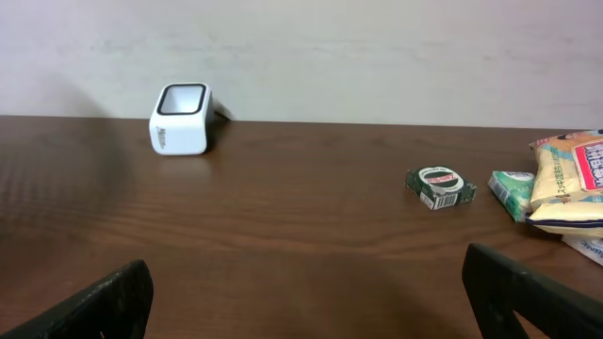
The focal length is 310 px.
Checking: how far is the point at <21, 18> from my camera right now in cm? Return JSON.
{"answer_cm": 54.8}
As seen in the photo, which lies farther from the camera: the point at <486, 104> or the point at <42, 255>? Return JSON.
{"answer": "point at <486, 104>"}
The point at <133, 232> and the point at <236, 149>: which of them is farther from the lens? Return JSON.
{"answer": "point at <236, 149>"}
